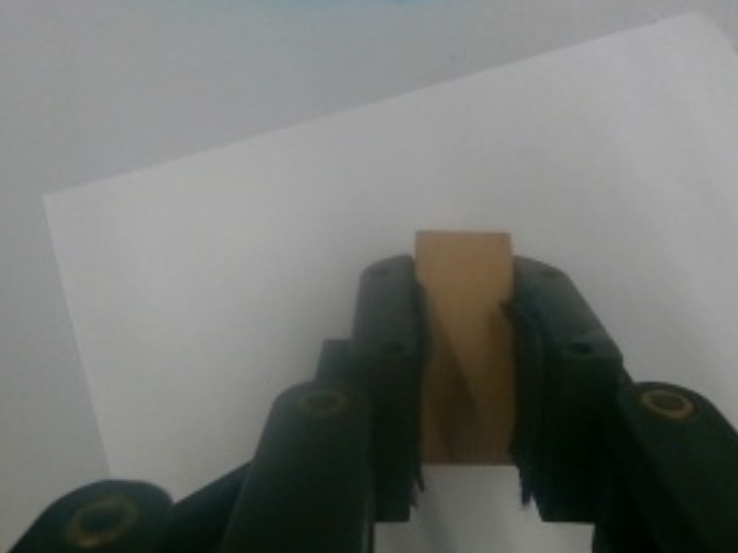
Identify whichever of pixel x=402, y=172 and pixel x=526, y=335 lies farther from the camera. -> pixel x=402, y=172
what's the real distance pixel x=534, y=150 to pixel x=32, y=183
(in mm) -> 98
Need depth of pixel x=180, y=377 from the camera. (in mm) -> 111
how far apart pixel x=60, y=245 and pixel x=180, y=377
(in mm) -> 34
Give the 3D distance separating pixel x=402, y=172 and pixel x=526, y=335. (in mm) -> 50
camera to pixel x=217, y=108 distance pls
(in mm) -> 126
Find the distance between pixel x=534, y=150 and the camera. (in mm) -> 123
